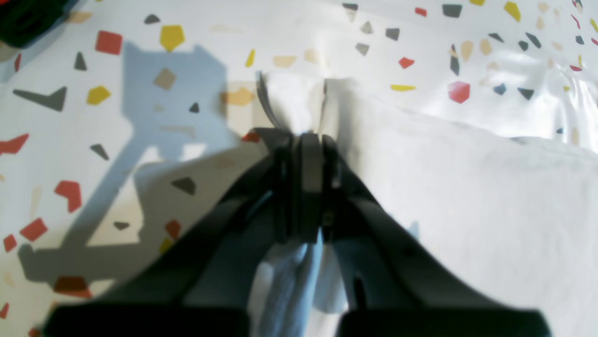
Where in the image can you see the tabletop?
(514, 60)

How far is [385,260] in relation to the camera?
60 mm

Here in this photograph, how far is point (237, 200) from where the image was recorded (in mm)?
81

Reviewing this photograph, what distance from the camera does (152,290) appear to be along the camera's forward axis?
50mm

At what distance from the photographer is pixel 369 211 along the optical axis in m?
0.077

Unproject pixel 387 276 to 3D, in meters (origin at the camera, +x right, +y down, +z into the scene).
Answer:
(0.019, 0.024, 0.059)

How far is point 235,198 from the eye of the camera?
0.081 meters

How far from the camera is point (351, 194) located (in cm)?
8.5

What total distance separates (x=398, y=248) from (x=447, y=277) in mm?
12

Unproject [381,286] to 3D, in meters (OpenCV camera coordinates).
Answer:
(0.019, 0.028, 0.063)

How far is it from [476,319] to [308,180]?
0.062 m

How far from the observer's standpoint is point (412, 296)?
0.167ft

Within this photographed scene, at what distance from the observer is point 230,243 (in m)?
0.070
